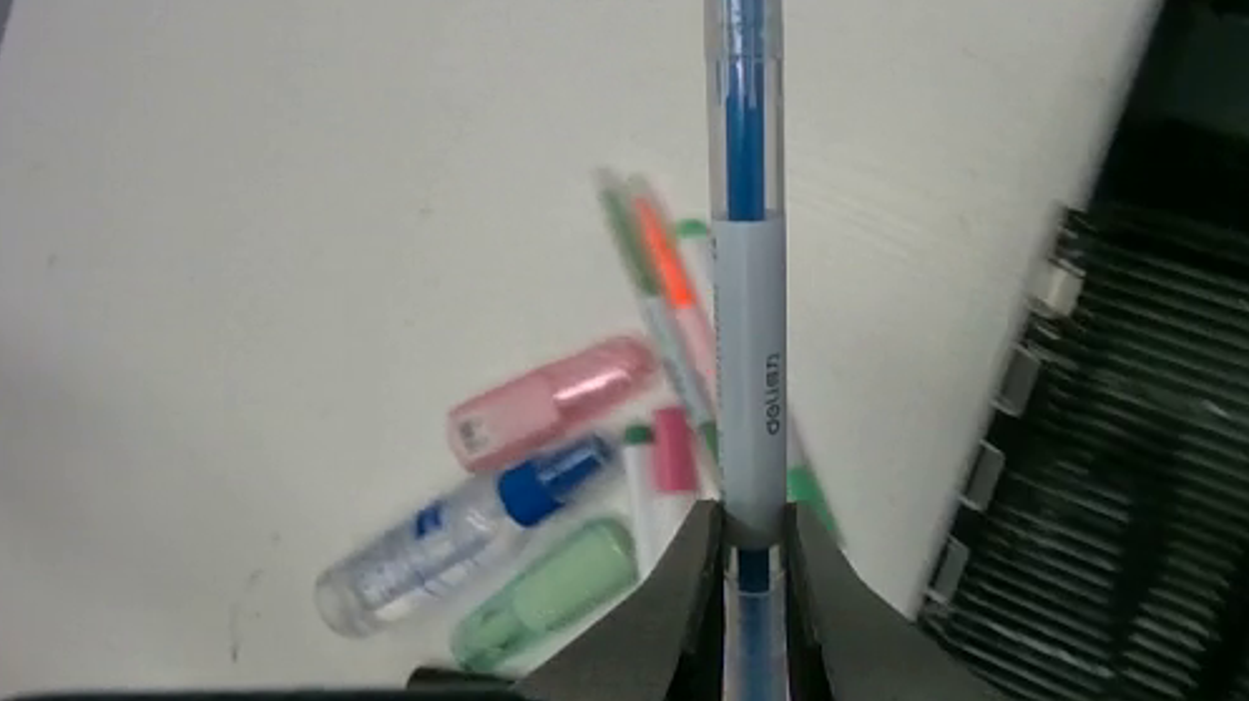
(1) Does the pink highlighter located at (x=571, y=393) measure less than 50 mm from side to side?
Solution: yes
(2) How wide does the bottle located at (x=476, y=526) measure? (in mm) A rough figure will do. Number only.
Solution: 31
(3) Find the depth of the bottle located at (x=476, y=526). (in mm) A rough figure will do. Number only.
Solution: 350
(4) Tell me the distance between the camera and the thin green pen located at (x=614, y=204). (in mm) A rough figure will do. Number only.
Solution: 357
